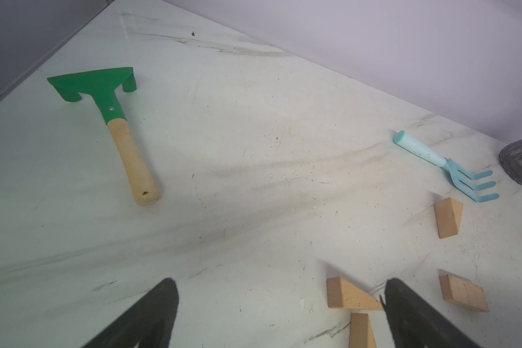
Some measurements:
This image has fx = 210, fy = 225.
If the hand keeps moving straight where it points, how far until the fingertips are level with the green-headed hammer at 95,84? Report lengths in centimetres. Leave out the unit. 17.4
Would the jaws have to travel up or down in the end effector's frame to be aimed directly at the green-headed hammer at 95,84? up
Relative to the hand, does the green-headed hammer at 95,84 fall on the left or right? left
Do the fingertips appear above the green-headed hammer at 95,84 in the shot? no
